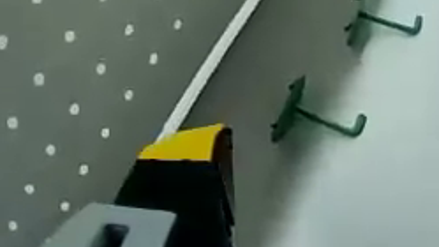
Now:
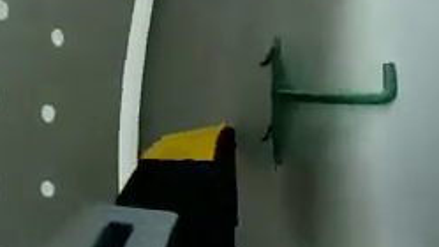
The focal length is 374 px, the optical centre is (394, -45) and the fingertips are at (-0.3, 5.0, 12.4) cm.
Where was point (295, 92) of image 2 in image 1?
[305, 109]
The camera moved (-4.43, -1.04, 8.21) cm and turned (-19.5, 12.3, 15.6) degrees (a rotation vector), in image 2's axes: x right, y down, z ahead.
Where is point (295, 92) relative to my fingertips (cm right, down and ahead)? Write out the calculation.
Same point in image 1: (305, 109)
Lens distortion: too large to triangulate
Depth by eye ≈ 12.4 cm
Right of the camera ≈ -3.5 cm
Down from the camera ≈ 4.9 cm
Offset = (right, down, depth) - fingertips = (-3.5, 4.9, 12.4) - (-0.3, 5.0, 12.4) = (-3.2, -0.1, 0.0) cm
Is that point where the fingertips would close? maybe
